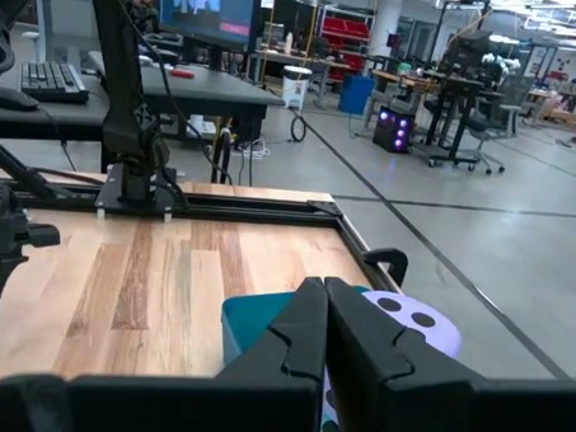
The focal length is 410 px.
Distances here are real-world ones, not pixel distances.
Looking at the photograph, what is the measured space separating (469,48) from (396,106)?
0.925 meters

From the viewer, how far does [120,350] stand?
0.428 metres

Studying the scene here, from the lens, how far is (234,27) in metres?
0.972

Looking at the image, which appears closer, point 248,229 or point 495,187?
point 248,229

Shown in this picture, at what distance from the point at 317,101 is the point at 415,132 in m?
1.678

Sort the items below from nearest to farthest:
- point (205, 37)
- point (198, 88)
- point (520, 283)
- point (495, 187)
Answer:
1. point (205, 37)
2. point (198, 88)
3. point (520, 283)
4. point (495, 187)

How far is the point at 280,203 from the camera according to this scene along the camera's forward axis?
817 millimetres

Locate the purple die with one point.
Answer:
(417, 319)

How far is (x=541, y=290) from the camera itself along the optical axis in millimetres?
2514

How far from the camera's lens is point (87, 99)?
3.436ft

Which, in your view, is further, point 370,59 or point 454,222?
point 370,59

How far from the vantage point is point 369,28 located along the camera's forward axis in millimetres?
5397

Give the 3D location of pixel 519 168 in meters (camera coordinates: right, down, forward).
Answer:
(2.919, -0.601, 5.213)

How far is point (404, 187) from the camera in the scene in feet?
12.649

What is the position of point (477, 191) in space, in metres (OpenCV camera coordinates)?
(1.906, -0.249, 4.162)

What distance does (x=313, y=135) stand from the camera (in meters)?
5.061

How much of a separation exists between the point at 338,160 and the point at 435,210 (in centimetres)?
119.4

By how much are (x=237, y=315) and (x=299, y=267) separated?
0.728 ft
